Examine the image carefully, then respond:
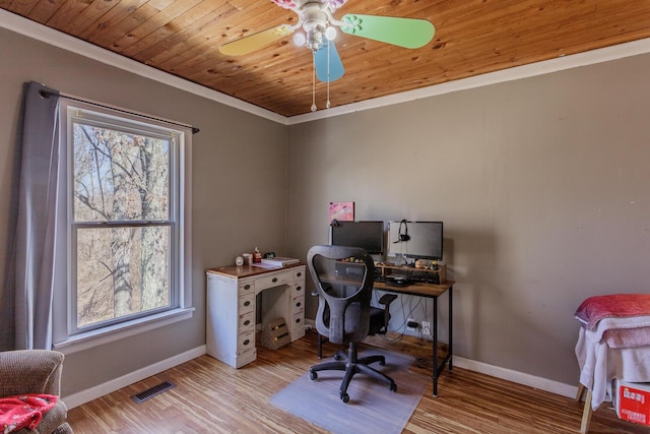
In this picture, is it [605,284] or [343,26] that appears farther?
[605,284]

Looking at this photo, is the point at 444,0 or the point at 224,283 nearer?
the point at 444,0

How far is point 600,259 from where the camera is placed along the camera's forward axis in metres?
2.20

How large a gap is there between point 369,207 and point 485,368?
1731 millimetres

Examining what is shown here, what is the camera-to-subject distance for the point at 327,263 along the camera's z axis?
11.7 ft

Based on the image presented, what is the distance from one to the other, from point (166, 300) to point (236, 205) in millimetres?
1089

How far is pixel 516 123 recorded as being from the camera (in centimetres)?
248

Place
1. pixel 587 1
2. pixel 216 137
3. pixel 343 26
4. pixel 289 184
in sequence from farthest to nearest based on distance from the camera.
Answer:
pixel 289 184 > pixel 216 137 > pixel 587 1 > pixel 343 26

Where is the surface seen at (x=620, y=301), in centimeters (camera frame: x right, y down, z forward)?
(177, 50, 187)

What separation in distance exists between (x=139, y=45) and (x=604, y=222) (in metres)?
3.47

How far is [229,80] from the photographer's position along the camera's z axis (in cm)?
276

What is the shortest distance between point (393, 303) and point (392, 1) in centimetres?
244

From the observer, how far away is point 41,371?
1.44 metres

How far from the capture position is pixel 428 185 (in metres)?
2.88

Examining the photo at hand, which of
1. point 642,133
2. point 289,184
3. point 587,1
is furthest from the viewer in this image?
point 289,184

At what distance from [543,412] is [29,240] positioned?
3471mm

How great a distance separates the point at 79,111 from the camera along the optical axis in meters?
2.16

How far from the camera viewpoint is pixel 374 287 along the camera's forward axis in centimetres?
251

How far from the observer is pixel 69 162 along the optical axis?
2.11 metres

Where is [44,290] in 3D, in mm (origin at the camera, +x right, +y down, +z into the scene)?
(-1739, 453, 1937)

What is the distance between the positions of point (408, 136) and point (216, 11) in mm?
1891

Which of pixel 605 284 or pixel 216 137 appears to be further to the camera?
pixel 216 137

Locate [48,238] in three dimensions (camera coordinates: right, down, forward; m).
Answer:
(-1.73, 0.13, 1.96)
